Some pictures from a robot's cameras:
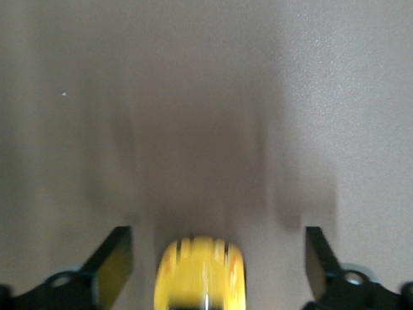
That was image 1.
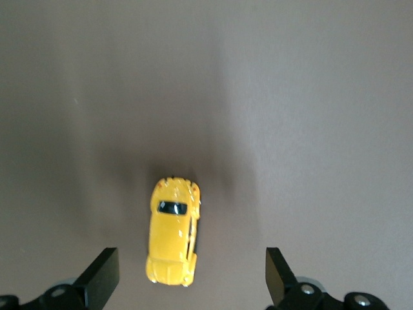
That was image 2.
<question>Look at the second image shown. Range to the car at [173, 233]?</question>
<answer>Looks like 21.4 centimetres.</answer>
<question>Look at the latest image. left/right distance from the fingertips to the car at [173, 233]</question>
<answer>About 2.0 centimetres left, I think.</answer>
